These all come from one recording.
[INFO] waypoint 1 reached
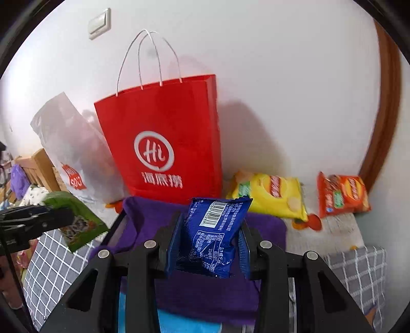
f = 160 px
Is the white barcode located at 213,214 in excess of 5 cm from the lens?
Yep.
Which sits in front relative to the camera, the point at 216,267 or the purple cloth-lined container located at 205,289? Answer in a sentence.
The point at 216,267 sits closer.
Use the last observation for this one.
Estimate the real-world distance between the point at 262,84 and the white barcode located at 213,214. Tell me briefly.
About 30.6 cm.
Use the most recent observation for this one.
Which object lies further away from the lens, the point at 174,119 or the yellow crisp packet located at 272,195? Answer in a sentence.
It would be the yellow crisp packet located at 272,195.
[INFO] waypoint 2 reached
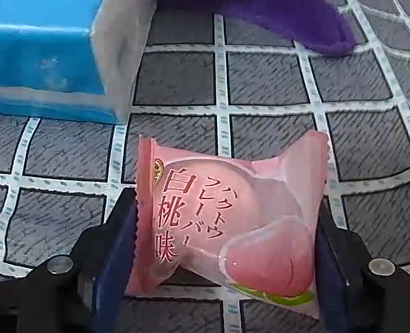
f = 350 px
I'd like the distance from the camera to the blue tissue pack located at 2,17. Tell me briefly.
About 9.9 cm from the camera.
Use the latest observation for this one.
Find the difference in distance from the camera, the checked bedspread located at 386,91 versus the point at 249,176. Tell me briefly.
5.7 cm.
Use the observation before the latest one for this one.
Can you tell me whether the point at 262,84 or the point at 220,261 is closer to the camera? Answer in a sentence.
That's the point at 220,261.
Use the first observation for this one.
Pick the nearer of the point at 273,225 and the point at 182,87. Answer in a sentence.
The closer one is the point at 182,87.
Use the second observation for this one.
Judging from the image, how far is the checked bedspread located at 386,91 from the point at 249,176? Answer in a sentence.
I'd say 10.3 cm.
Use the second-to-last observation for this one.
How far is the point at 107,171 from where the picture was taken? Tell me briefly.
33.7 cm from the camera.
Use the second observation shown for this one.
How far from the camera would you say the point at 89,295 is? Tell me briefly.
Roughly 7.2 cm.
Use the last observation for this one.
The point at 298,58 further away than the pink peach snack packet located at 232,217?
Yep.
